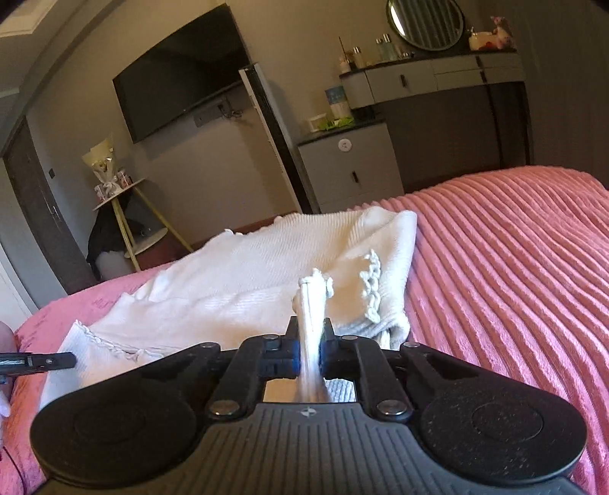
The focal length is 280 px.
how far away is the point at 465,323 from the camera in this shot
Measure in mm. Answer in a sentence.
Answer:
The camera is separated from the point at 465,323 by 164 millimetres.
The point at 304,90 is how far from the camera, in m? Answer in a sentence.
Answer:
The point at 304,90 has a depth from the camera of 1.340 metres.
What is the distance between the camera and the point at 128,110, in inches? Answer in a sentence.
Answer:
The camera is separated from the point at 128,110 by 56.7 inches.
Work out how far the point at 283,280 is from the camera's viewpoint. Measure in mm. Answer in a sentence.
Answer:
The point at 283,280 lies at roughly 289 millimetres from the camera.
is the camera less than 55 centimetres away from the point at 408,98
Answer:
No
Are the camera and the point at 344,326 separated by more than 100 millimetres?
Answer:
Yes
